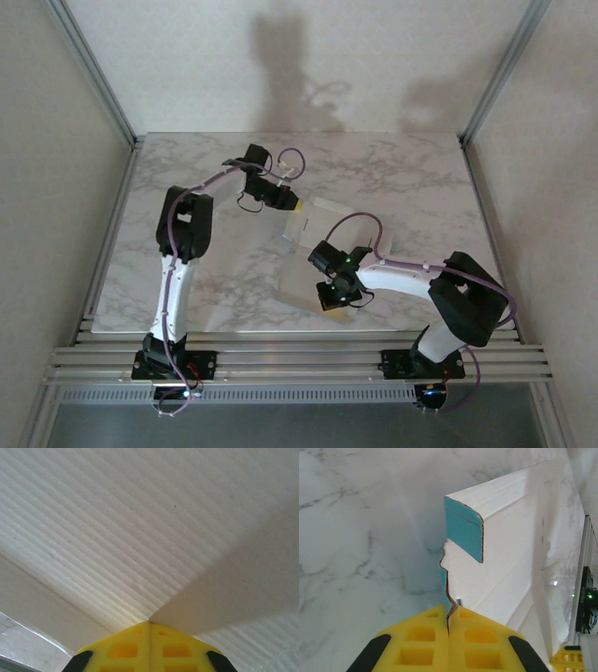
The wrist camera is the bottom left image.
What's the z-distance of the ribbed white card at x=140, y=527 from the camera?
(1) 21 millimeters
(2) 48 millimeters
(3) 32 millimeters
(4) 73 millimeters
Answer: (4)
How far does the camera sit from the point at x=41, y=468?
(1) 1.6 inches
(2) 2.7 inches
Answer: (2)
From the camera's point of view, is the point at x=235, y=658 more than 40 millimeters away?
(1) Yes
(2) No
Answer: (1)
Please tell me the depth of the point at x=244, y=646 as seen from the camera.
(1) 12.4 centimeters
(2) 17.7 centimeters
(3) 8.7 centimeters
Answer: (3)
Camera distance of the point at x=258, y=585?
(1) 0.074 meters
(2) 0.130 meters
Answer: (1)
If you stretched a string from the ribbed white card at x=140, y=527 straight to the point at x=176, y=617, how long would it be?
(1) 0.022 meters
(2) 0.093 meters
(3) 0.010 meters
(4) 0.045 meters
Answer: (4)
